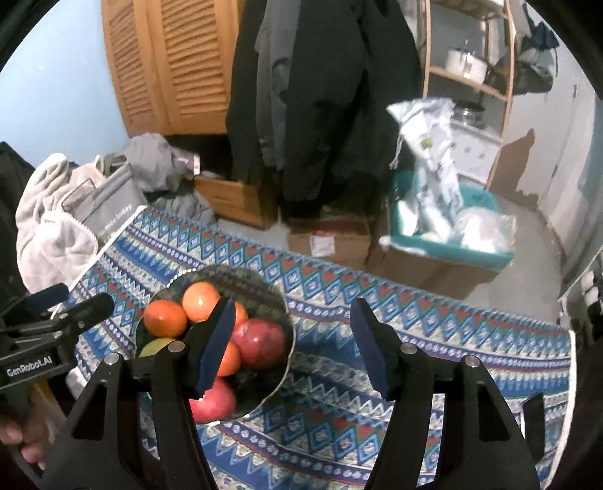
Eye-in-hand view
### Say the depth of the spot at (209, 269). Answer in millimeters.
It's about 355 millimeters away.

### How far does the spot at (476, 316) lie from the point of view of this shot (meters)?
The depth is 0.279 meters.

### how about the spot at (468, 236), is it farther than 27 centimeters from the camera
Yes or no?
yes

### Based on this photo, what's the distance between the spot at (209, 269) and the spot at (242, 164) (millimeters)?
approx 382 millimeters

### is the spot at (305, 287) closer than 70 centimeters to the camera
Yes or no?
yes

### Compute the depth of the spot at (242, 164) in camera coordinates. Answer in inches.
I'd say 24.7 inches.

